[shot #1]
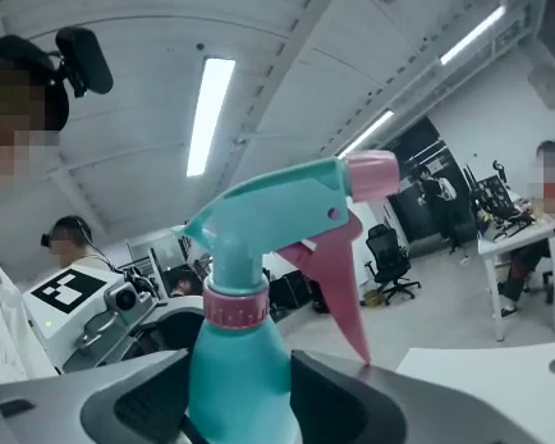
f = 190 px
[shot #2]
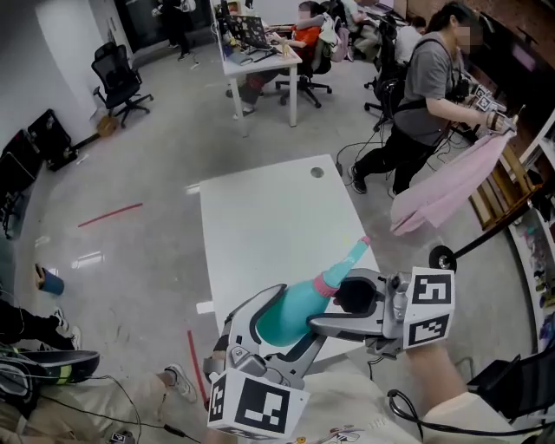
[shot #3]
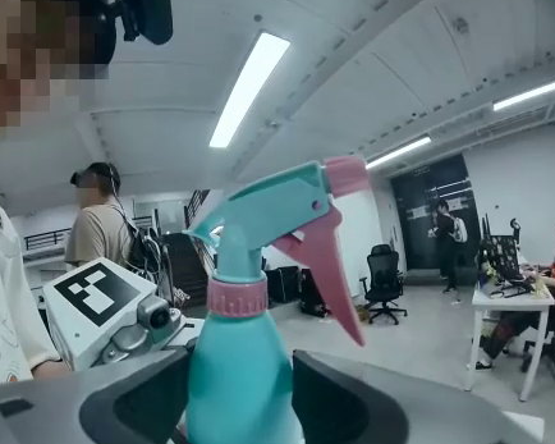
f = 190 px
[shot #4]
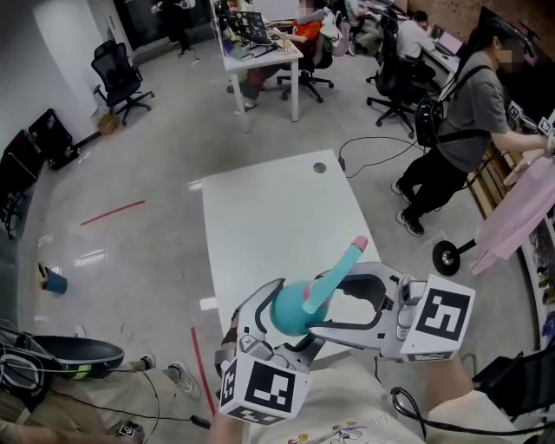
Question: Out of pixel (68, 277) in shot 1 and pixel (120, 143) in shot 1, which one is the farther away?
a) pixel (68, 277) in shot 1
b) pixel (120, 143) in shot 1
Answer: b) pixel (120, 143) in shot 1

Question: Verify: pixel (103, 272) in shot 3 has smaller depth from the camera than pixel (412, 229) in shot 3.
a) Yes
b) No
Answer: a) Yes

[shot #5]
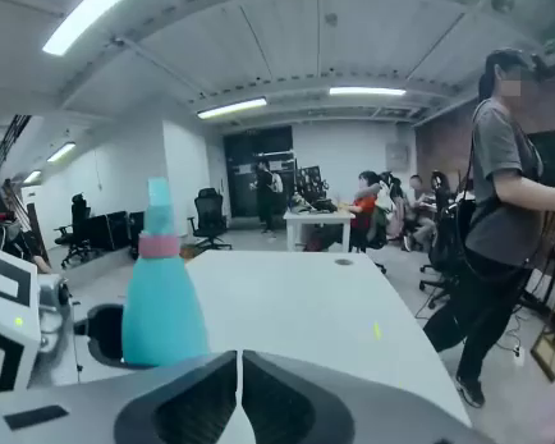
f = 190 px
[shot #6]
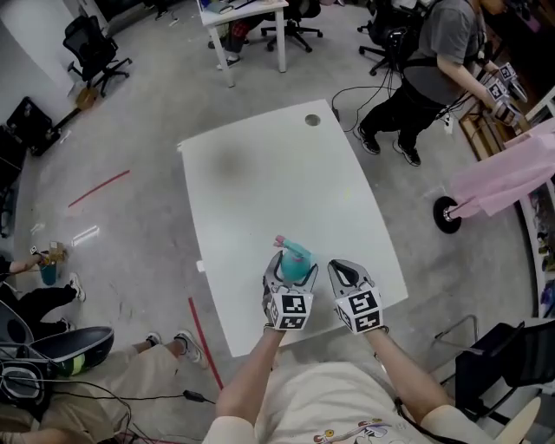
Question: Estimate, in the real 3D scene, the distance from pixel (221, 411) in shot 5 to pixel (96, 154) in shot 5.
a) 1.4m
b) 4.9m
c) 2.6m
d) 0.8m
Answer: b) 4.9m

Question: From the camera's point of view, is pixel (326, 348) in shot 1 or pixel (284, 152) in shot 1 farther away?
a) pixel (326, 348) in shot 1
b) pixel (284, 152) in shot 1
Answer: b) pixel (284, 152) in shot 1

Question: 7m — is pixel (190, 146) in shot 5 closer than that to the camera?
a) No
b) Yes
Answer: b) Yes

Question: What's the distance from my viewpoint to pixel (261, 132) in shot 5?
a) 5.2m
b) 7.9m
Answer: a) 5.2m

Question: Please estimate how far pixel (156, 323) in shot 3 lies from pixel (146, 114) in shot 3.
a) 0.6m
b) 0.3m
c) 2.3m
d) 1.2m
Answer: c) 2.3m

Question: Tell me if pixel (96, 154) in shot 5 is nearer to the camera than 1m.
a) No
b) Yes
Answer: a) No

